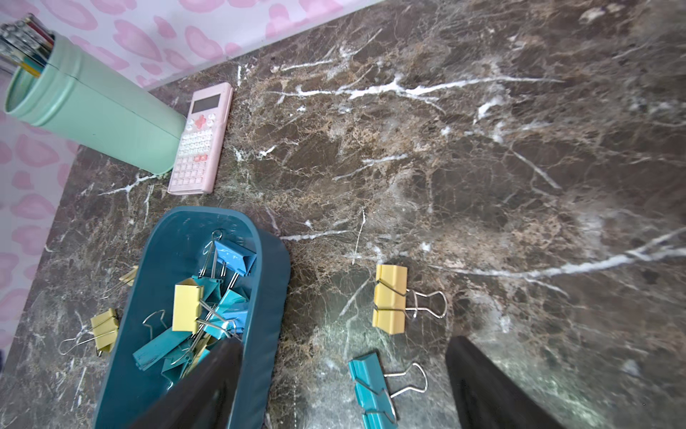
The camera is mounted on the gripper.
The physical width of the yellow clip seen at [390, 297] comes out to 2.7 cm.
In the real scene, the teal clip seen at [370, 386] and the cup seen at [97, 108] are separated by 41.8 cm, point to point.
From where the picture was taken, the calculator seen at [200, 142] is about 35.2 cm away.
